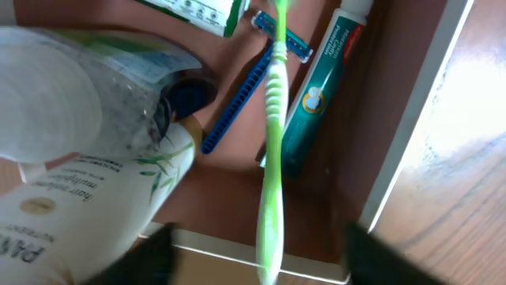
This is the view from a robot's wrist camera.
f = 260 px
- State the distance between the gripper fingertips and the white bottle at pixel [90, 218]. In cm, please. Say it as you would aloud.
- Seven centimetres.
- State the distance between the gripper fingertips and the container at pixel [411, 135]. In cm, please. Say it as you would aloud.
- Seven centimetres.
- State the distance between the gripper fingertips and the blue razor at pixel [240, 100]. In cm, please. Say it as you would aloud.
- Twelve centimetres.
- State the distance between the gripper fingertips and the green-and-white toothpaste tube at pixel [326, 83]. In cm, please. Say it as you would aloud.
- Eleven centimetres.
